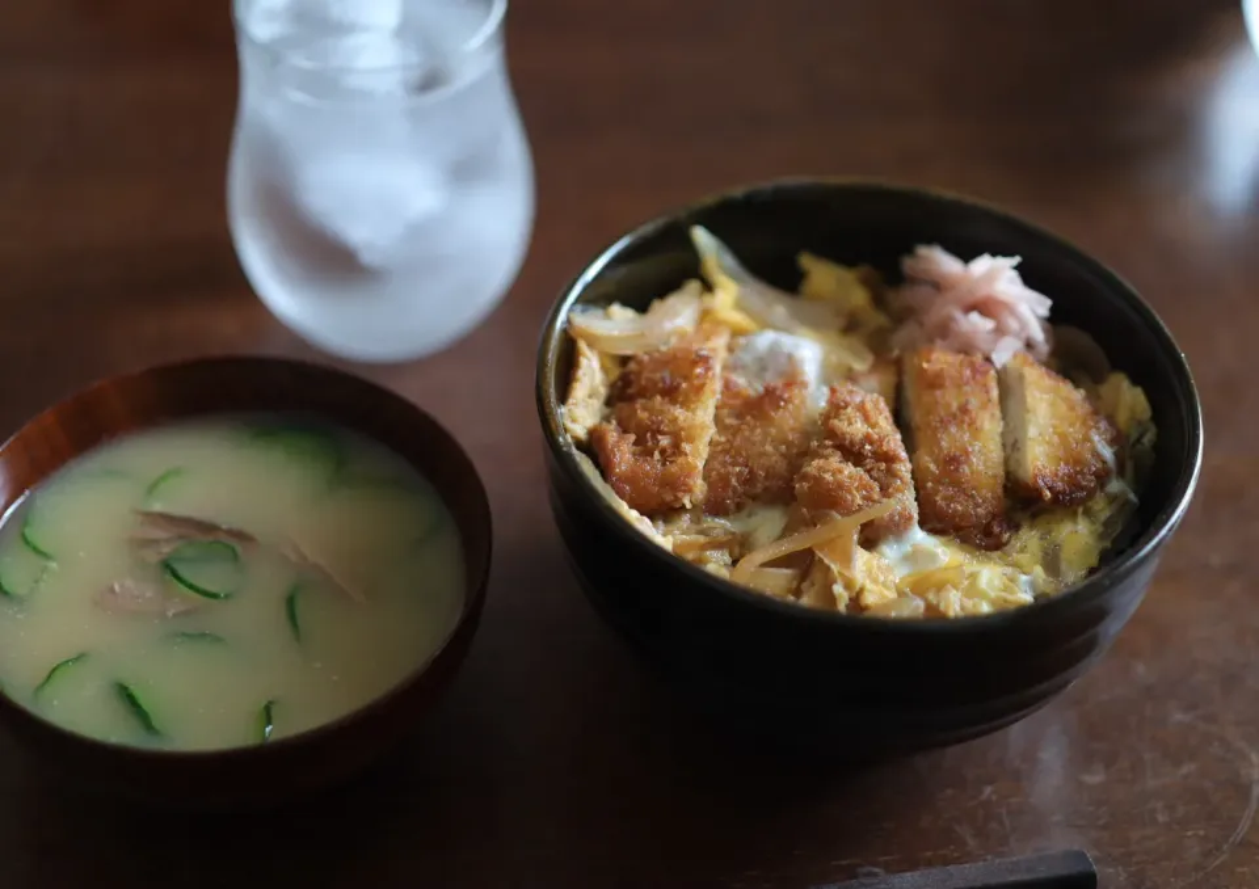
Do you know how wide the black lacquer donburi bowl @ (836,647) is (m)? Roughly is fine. about 0.14 m
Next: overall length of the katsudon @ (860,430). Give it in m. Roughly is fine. about 0.14 m
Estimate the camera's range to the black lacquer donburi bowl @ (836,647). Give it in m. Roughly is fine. about 0.41 m
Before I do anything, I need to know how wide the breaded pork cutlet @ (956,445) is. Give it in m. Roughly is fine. about 0.02 m
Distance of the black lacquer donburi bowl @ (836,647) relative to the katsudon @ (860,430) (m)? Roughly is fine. about 0.08 m
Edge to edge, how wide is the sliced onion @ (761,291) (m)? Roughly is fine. about 0.01 m
